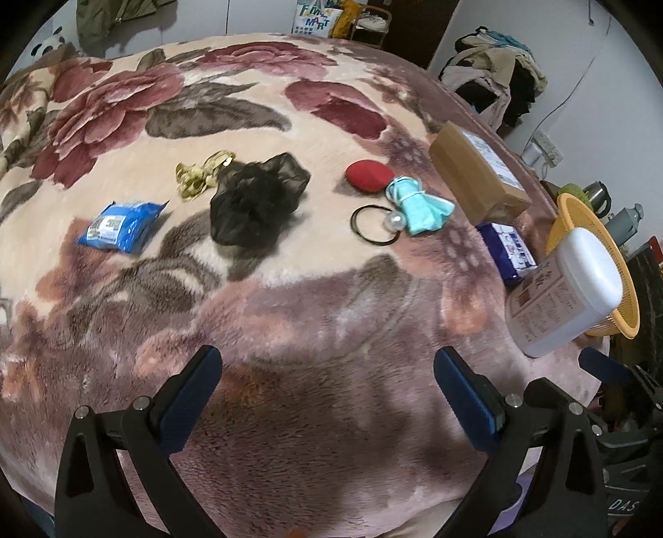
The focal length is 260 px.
Looking through the camera, the dark blue pack at (507, 250) is about 28cm away.
The z-distance from the camera to the gold ribbon at (200, 176) is 23cm.
The gold ribbon at (200, 176) and the cardboard box at (476, 176) are 36cm apart.
Of the teal face mask at (420, 207) and the blue packet at (120, 226), the one in front from the camera's view is the blue packet.
Going straight from the teal face mask at (420, 207) to the blue packet at (120, 226) covers 31cm.
The distance between the lens and the pearl at (375, 226) is 27cm.
